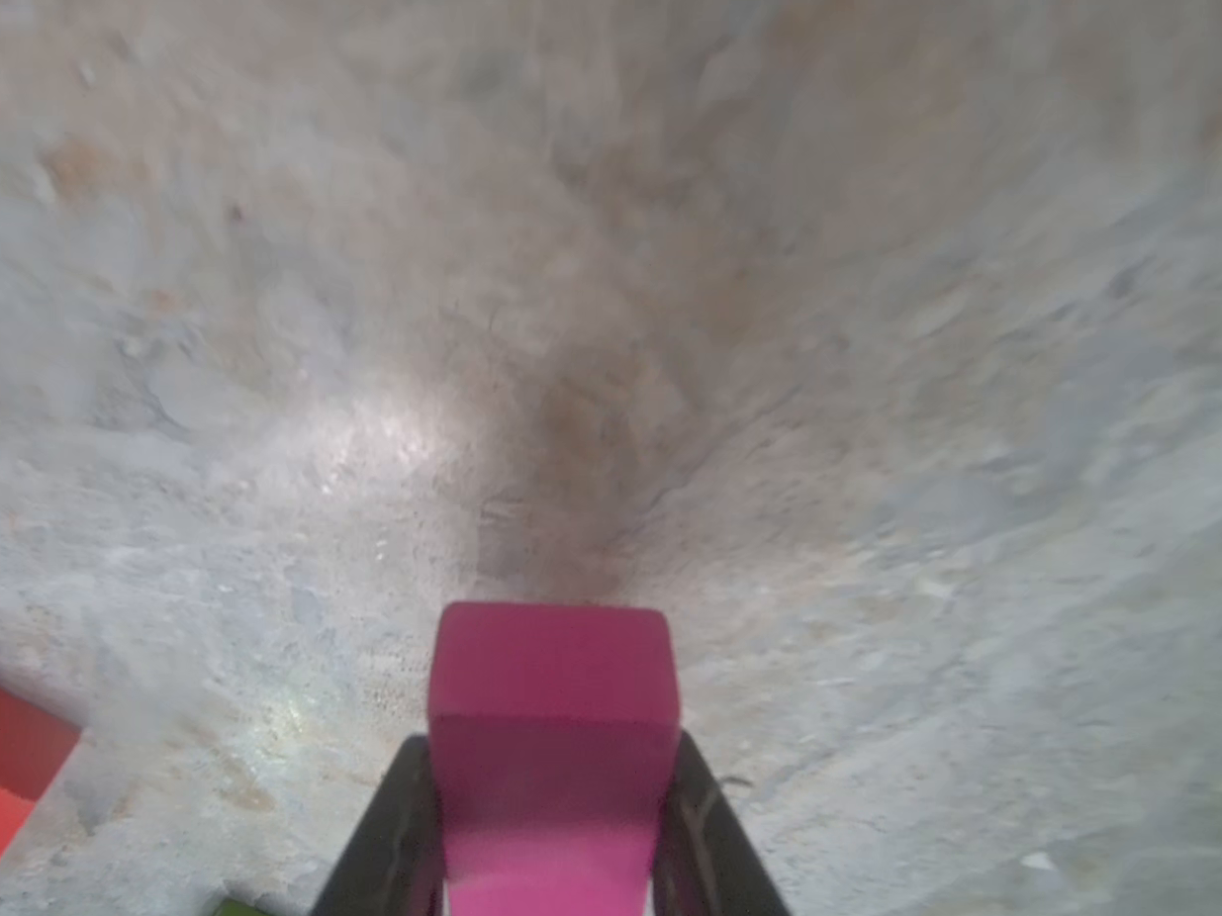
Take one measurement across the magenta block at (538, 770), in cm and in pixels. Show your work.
Real size ≈ 3.0 cm
Edge pixels: (433, 770), (672, 770)
Size in pixels = 672 − 433 = 239 px
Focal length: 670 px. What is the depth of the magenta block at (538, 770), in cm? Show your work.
Distance from the camera = focal length × real size ÷ size in pixels = 670 × 3.0 ÷ 239 = 8.4 cm
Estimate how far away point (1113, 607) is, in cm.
11.2
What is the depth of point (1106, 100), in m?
0.080
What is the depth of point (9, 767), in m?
0.128
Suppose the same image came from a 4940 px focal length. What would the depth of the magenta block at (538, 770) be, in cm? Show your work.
Distance from the camera = focal length × real size ÷ size in pixels = 4940 × 3.0 ÷ 239 = 62.0 cm
